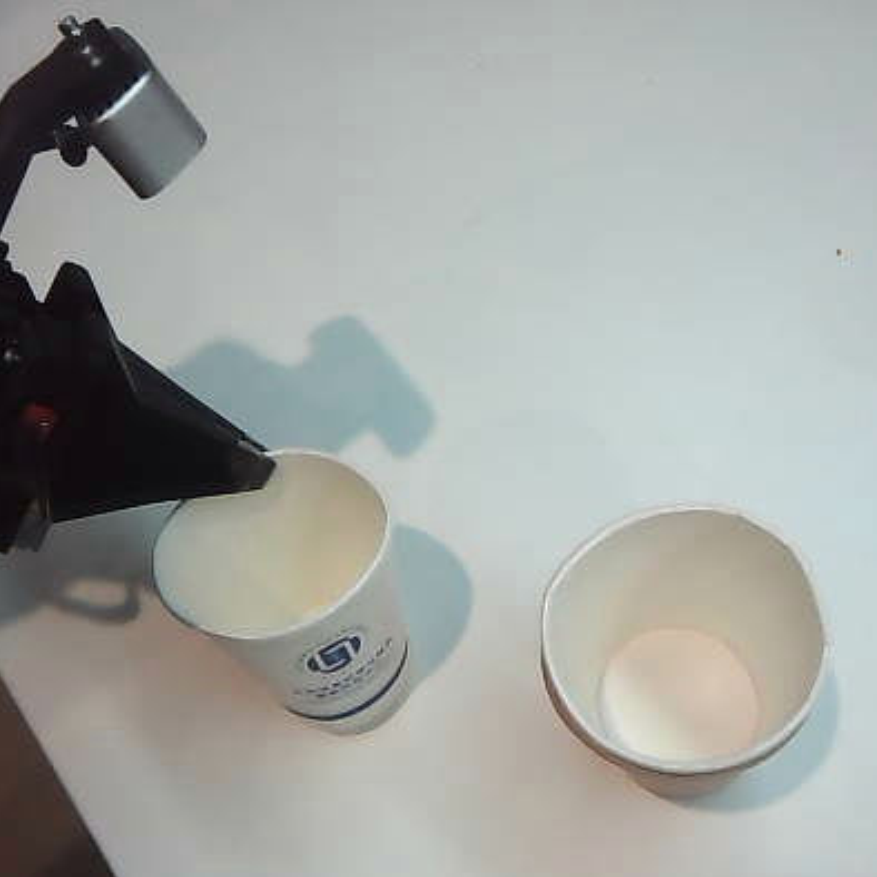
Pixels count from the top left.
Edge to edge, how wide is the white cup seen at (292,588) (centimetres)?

8.8 cm

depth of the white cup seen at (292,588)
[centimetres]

35.6 cm

